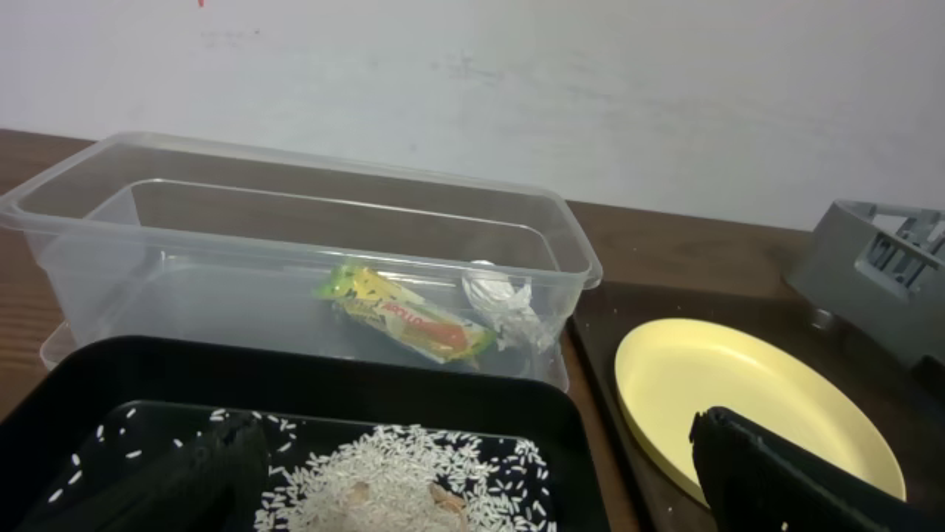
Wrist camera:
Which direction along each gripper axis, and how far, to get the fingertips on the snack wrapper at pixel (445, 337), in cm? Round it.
2 centimeters left / 9 centimeters down / 17 centimeters forward
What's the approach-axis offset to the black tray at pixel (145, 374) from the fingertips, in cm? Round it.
approximately 14 centimeters
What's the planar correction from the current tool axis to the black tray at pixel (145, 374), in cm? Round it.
18 centimeters left / 10 centimeters down
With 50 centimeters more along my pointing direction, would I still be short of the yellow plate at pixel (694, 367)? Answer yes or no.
no
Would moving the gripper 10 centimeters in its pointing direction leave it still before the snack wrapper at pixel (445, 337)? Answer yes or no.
yes
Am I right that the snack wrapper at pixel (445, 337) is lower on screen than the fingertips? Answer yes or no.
no
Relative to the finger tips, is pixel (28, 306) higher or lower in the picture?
higher
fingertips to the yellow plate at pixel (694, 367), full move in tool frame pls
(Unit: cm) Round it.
17 centimeters right / 17 centimeters down / 23 centimeters forward
